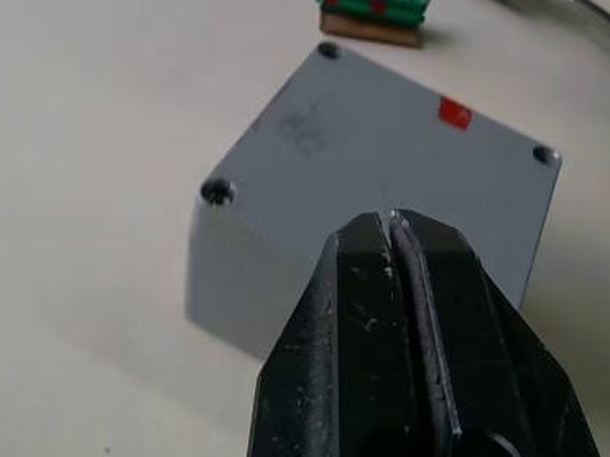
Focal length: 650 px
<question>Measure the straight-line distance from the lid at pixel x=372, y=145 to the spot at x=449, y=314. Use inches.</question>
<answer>approximately 4.2 inches</answer>
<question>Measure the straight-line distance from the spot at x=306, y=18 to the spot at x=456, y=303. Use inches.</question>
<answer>approximately 9.2 inches</answer>
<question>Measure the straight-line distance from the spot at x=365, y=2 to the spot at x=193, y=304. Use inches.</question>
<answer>approximately 6.3 inches</answer>
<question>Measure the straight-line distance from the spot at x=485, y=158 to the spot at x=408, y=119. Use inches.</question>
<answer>approximately 0.9 inches</answer>
